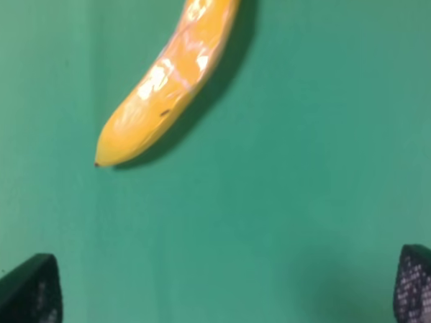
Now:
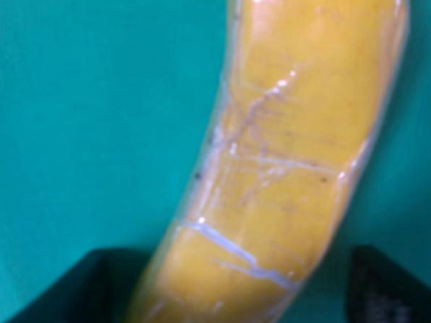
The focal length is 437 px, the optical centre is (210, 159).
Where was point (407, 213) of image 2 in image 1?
[256, 103]
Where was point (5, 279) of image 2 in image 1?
[88, 103]
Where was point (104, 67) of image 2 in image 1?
[148, 23]
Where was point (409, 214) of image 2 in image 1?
[257, 104]
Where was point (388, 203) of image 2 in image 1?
[248, 98]
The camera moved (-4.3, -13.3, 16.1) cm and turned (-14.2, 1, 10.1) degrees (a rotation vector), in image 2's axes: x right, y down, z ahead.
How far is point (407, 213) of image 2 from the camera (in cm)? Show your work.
In image 1: (256, 103)
Lens distortion: small
Without the rotation = (256, 103) rotated by (14.2, -1, -10.1) degrees = (230, -20)
Parallax in y = -20 - 213 = -233 px
Pixels from centre = -20 - 159 = -179 px
Depth = (focal length * move down - pixels from centre * move ahead) / parallax = (437 * (-13.3) - (-179) * 16.1) / (-233) = (-5812.1 - (-2881.9)) / (-233) = -2930.2 / (-233) = 12.6 cm
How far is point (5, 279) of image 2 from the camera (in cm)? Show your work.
In image 1: (88, 103)
Lens distortion: small
Without the rotation = (88, 103) rotated by (14.2, -1, -10.1) degrees = (54, 12)
Parallax in y = 12 - 279 = -267 px
Pixels from centre = 12 - 159 = -147 px
Depth = (focal length * move down - pixels from centre * move ahead) / parallax = (437 * (-13.3) - (-147) * 16.1) / (-267) = (-5812.1 - (-2366.7)) / (-267) = -3445.4 / (-267) = 12.9 cm
